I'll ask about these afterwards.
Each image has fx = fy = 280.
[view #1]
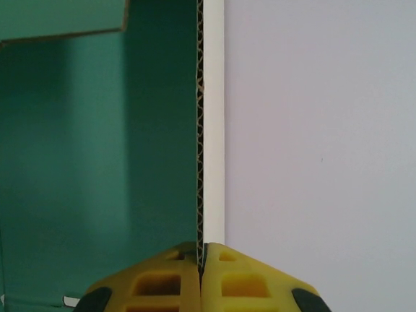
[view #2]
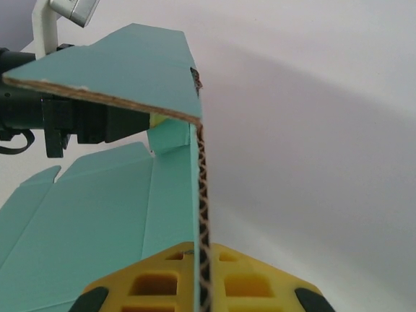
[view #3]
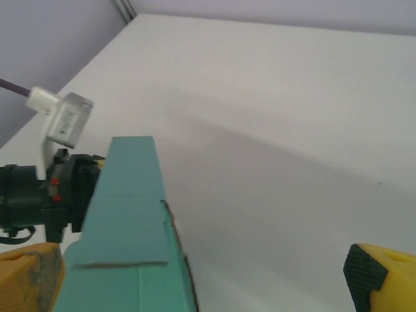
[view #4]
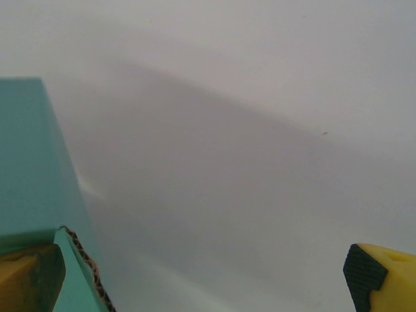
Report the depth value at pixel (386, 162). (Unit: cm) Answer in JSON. {"answer_cm": 25.6}
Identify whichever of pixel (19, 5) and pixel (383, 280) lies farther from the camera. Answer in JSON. {"answer": "pixel (19, 5)"}
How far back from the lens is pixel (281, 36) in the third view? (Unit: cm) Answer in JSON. {"answer_cm": 50.4}
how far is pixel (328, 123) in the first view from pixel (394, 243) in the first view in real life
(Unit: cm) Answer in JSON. {"answer_cm": 23.3}
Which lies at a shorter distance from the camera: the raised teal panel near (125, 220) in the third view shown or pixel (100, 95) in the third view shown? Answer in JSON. {"answer": "raised teal panel near (125, 220) in the third view shown"}
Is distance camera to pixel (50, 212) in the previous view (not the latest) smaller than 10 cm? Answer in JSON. {"answer": false}
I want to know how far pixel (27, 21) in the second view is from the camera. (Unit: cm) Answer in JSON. {"answer_cm": 57.1}
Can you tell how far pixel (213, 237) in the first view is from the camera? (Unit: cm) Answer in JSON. {"answer_cm": 50.5}
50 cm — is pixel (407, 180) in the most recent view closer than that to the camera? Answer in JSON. {"answer": true}
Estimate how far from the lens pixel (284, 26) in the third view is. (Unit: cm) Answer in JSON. {"answer_cm": 51.8}
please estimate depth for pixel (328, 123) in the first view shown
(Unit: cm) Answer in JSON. {"answer_cm": 47.9}
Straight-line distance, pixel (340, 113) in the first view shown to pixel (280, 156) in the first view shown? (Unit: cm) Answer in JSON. {"answer_cm": 12.2}
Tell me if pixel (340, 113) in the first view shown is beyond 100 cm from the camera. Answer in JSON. {"answer": false}
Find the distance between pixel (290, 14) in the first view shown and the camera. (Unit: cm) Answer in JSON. {"answer_cm": 46.7}
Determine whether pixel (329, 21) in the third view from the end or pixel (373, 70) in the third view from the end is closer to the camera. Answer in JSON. {"answer": "pixel (373, 70) in the third view from the end"}
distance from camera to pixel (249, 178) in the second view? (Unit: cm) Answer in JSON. {"answer_cm": 29.2}
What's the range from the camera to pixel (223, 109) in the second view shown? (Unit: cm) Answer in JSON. {"answer_cm": 34.5}
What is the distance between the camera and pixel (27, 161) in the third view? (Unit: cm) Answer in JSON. {"answer_cm": 54.4}
